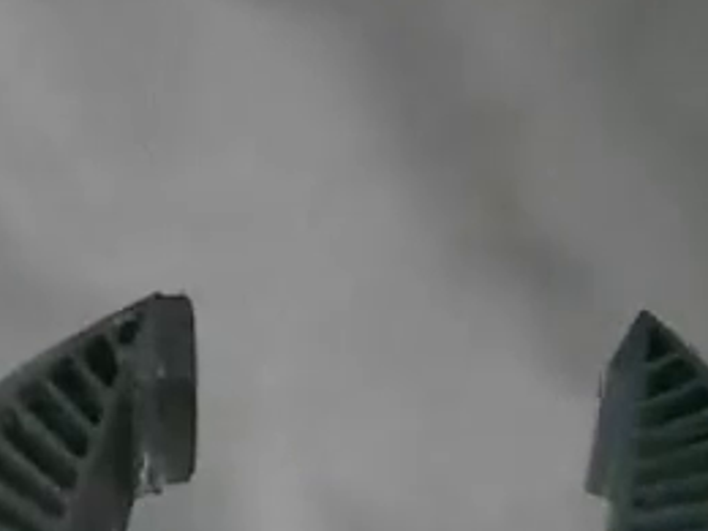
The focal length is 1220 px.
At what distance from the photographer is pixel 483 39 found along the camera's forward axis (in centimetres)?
17.1

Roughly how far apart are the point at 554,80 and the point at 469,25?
0.014 meters

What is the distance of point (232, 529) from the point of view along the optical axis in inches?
7.84

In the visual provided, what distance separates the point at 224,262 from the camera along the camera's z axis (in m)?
0.188

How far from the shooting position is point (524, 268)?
7.07 inches

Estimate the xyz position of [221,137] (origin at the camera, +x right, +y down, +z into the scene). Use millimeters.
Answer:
(-20, -19, 182)

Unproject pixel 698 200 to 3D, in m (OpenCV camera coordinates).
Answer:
(0.047, -0.009, 0.173)

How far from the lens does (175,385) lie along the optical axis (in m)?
0.124

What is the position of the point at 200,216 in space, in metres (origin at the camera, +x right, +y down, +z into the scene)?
(-0.023, -0.007, 0.186)

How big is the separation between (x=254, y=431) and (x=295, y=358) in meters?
0.014

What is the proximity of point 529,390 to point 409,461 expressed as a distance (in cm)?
2.2

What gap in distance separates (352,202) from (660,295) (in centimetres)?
4.5

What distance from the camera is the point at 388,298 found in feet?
0.605

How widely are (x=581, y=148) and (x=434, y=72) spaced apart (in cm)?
2.3

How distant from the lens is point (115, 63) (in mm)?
180

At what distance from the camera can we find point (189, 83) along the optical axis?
180 mm

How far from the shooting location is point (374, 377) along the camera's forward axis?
0.618ft
